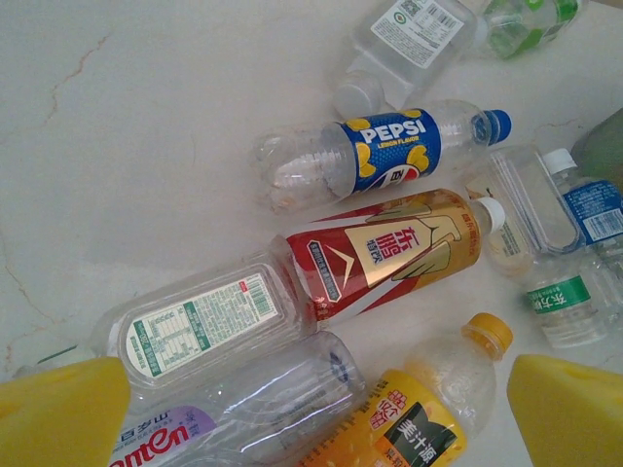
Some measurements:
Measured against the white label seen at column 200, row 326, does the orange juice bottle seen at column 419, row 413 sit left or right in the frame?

right

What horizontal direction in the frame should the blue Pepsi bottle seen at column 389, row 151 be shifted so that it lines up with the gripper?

left

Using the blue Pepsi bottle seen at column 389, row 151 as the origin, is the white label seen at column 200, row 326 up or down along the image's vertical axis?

down

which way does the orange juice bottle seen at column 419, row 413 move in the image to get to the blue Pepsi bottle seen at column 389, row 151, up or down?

up

